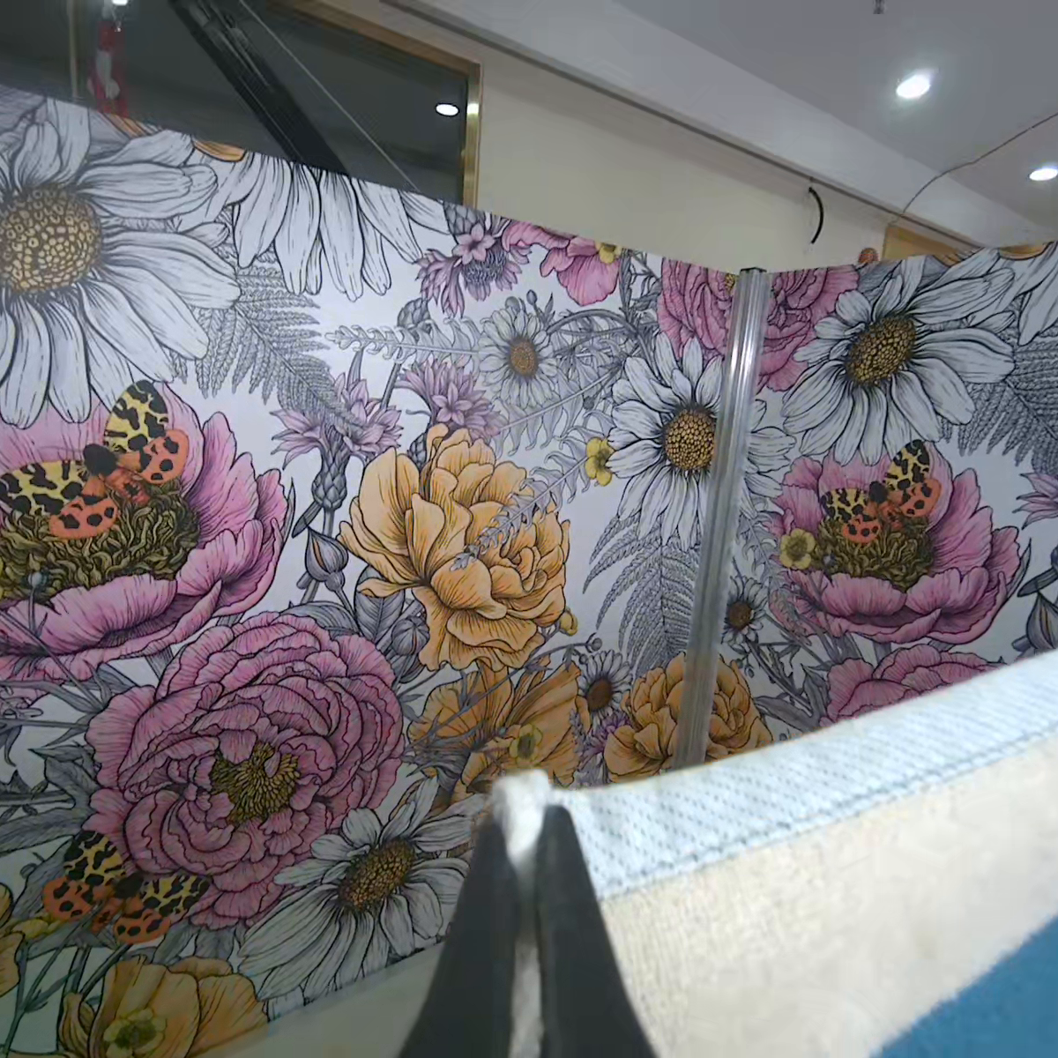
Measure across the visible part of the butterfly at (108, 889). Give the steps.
True span: about 13.2 cm
Endpoints: (62, 869), (176, 919)
Span in pixels = sqrt((176 - 62)^2 + (919 - 869)^2) = 124 px
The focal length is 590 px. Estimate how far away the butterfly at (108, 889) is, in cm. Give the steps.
Distance from the camera = focal length * true span / span in pixels = 590 * 13.2 / 124 = 62.8 cm
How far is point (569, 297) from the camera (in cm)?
79.4
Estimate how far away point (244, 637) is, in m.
0.655
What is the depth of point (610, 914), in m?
0.098
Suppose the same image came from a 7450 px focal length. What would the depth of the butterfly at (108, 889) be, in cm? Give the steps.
Distance from the camera = focal length * true span / span in pixels = 7450 * 13.2 / 124 = 793.1 cm
